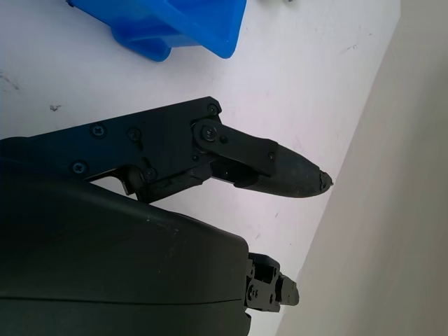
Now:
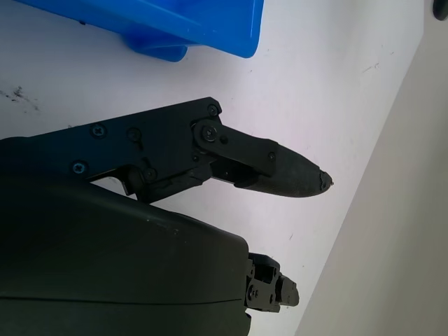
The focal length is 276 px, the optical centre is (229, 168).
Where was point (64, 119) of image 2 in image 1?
[46, 99]
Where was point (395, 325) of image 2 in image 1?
[379, 295]
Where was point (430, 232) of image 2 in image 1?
[410, 207]
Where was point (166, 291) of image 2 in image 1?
on the gripper
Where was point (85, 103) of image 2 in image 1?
[65, 83]
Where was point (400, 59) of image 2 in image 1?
[378, 41]
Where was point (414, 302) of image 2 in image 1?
[396, 274]
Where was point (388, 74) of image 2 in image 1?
[366, 55]
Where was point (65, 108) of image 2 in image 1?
[46, 88]
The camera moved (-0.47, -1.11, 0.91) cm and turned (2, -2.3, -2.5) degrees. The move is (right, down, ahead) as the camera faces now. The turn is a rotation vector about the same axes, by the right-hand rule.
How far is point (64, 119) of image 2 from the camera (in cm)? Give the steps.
Same point in image 1: (46, 99)
Lens distortion: small
Without the rotation = (46, 99) rotated by (-2, 2.3, 2.5) degrees = (66, 103)
Shift in y = 103 - 119 = -16 px
Pixels from centre = 103 - 168 = -65 px
Depth = (focal length · move down - pixels from centre · move ahead) / shift = (276 · (-1.11) - (-65) · 0.91) / (-16) = (-306.36 - (-59.15)) / (-16) = -247.21 / (-16) = 15.5 cm
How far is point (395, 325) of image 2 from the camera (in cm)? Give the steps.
Same point in image 1: (379, 295)
Lens distortion: small
Without the rotation = (379, 295) rotated by (-2, 2.3, 2.5) degrees = (390, 317)
Shift in y = 317 - 325 = -8 px, too small to triangulate
Estimated depth ≈ 61.4 cm
